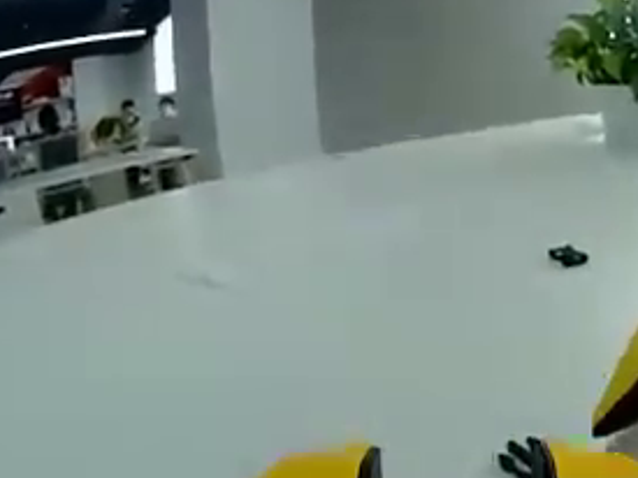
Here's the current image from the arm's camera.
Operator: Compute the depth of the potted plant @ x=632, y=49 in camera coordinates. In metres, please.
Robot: 0.776
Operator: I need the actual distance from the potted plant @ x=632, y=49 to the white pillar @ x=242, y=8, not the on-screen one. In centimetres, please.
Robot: 276.5
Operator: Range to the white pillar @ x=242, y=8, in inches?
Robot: 118.7
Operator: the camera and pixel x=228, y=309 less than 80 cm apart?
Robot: Yes.
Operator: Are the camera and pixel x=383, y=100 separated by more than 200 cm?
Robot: Yes.
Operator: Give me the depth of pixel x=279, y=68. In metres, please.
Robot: 3.298
